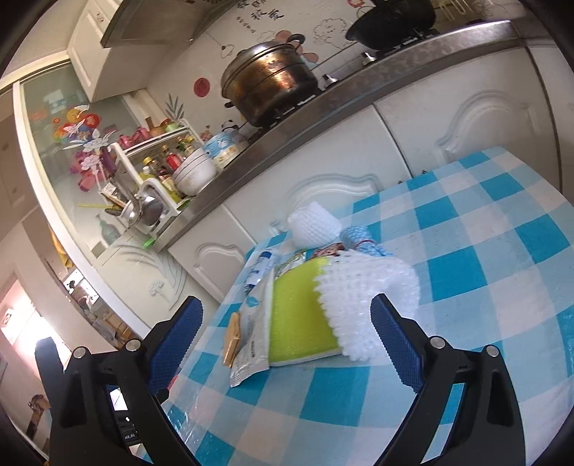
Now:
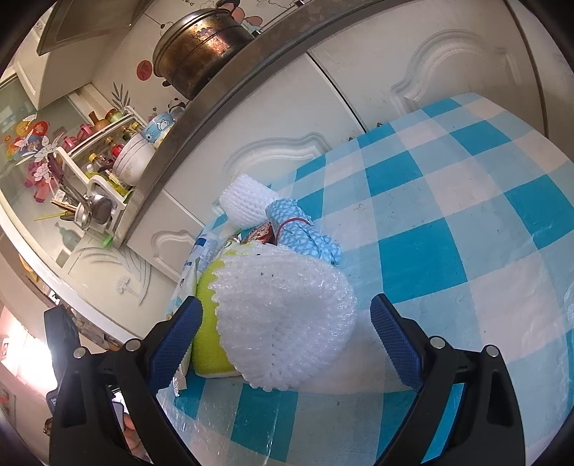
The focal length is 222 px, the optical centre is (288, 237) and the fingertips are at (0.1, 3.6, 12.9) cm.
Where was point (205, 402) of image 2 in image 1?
[270, 388]
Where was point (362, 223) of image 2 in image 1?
[414, 248]
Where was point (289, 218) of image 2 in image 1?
[363, 239]
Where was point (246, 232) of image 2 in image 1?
[311, 251]
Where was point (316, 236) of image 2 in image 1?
[386, 253]
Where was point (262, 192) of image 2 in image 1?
[329, 218]
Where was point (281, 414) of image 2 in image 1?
[356, 387]
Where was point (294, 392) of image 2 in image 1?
[368, 367]
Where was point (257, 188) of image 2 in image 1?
[325, 215]
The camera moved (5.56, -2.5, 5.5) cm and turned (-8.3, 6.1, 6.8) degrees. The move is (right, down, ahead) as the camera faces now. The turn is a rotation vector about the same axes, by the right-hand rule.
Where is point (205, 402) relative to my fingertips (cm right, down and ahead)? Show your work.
In image 1: (270, 388)
Lens distortion: too large to triangulate
Depth by eye ≈ 15.6 cm
Right of the camera ≈ -7.9 cm
Down from the camera ≈ 15.6 cm
From the fingertips = (right, down, depth) - fingertips = (-7.9, 15.6, 15.6) - (0.1, 3.6, 12.9) = (-8.0, 12.0, 2.7) cm
Between the fingers? no
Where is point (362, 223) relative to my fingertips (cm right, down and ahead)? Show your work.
In image 1: (414, 248)
Lens distortion: too large to triangulate
Depth by eye ≈ 18.7 cm
Right of the camera ≈ 6.5 cm
Down from the camera ≈ -1.3 cm
From the fingertips = (right, down, depth) - fingertips = (6.5, -1.3, 18.7) - (0.1, 3.6, 12.9) = (6.4, -4.9, 5.8) cm
Between the fingers? no
